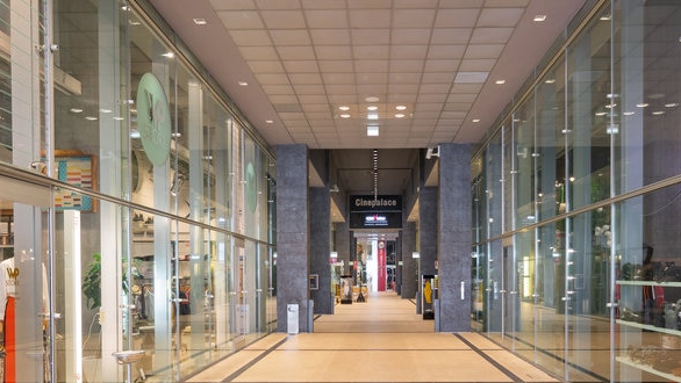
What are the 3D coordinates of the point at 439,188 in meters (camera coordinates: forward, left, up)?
(16.82, -2.20, 0.07)

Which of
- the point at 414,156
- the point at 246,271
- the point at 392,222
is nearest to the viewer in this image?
the point at 246,271

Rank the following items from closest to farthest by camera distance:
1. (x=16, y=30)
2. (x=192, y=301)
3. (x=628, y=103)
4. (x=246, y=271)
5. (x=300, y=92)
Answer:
(x=16, y=30)
(x=628, y=103)
(x=192, y=301)
(x=300, y=92)
(x=246, y=271)

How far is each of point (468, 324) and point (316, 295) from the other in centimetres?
870

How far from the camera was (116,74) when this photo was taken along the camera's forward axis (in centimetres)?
729

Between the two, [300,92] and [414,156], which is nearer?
[300,92]

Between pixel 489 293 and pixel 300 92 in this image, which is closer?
pixel 300 92

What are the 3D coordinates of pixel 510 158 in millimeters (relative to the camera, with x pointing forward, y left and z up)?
(12990, -2925, 569)

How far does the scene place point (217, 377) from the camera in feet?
31.9

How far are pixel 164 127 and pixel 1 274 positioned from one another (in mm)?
3760

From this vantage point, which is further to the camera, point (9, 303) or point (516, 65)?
point (516, 65)

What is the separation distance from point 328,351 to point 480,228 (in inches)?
199

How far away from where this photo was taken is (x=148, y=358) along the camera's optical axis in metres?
8.02

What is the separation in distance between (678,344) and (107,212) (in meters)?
4.97

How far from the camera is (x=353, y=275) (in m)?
39.5

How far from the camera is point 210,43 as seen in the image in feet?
31.2

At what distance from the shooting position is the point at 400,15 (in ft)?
27.3

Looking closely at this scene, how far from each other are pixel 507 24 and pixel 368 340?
26.1ft

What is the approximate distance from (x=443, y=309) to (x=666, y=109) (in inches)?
444

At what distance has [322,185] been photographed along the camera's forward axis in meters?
23.6

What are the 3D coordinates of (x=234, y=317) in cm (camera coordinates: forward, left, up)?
(1325, 182, -216)

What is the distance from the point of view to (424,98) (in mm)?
12529

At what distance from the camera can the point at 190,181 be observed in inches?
392
